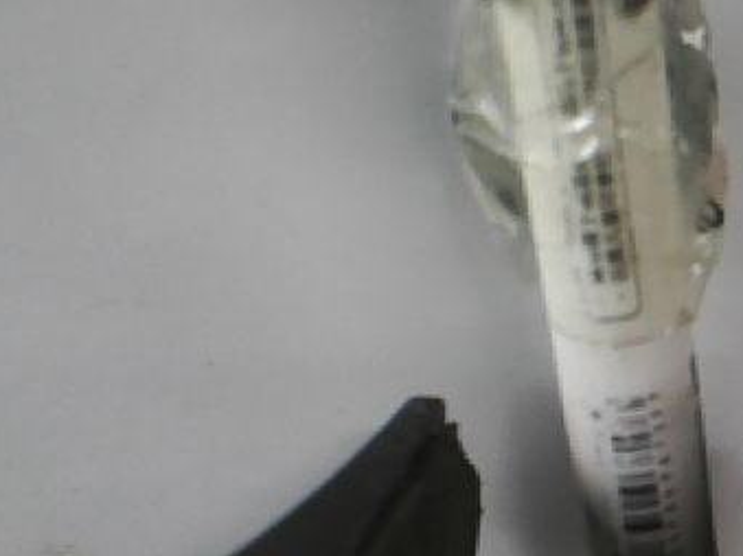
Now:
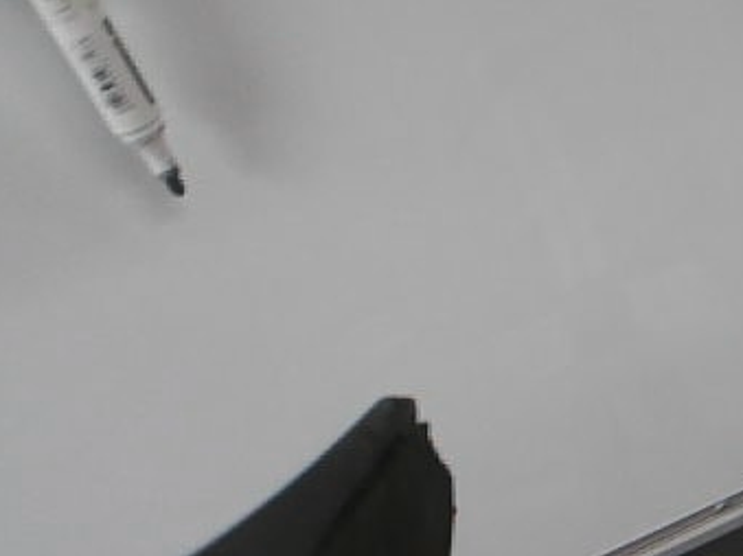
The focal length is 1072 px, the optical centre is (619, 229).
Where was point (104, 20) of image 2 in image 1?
[690, 360]
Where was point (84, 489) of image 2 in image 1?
out of view
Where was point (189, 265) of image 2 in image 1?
out of view
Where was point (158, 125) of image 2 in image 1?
out of view
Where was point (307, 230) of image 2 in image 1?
out of view
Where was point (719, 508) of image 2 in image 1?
out of view
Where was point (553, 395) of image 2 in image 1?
out of view
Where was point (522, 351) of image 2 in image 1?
out of view
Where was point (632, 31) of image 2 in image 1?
out of view
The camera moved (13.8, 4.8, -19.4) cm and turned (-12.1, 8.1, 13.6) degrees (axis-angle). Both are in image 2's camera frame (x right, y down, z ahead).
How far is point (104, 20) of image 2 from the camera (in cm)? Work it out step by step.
Match in image 1: (690, 360)
Lens distortion: small
With the camera's turn undone = (690, 360) rotated by (12.1, -8.1, -13.6) degrees = (541, 132)
Parallax in x = 541 - 104 = 437 px
Pixels from centre = 541 - 619 = -78 px
Depth = (focal length * move right - pixels from centre * move ahead) / parallax = (1072 * 13.8 - (-78) * (-19.4)) / 437 = (14793.6 - 1513.2) / 437 = 13280.4 / 437 = 30.4 cm
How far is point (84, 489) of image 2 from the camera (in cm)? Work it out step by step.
Match in image 1: out of view, so can't triangulate
Estimated depth ~ 37.2 cm
